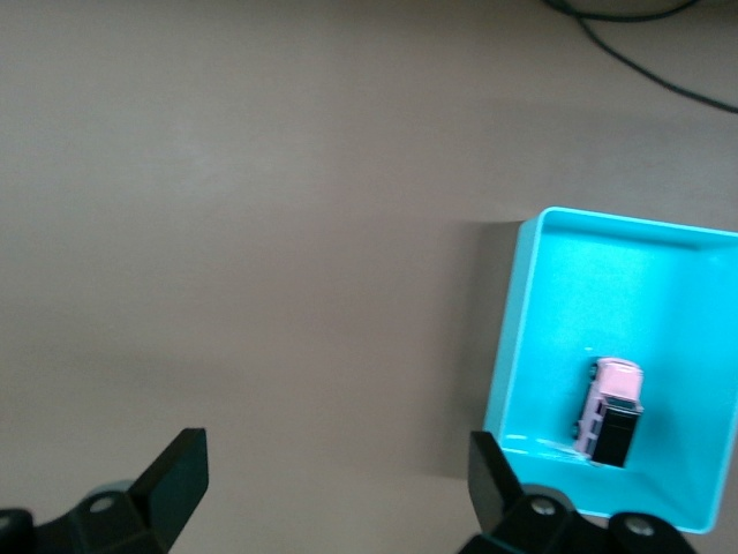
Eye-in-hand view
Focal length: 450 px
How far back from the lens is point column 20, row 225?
About 58 centimeters.
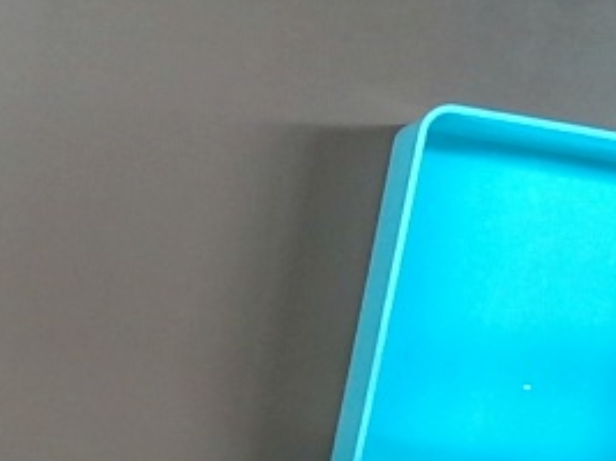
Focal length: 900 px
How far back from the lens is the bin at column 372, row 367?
About 43 centimeters.
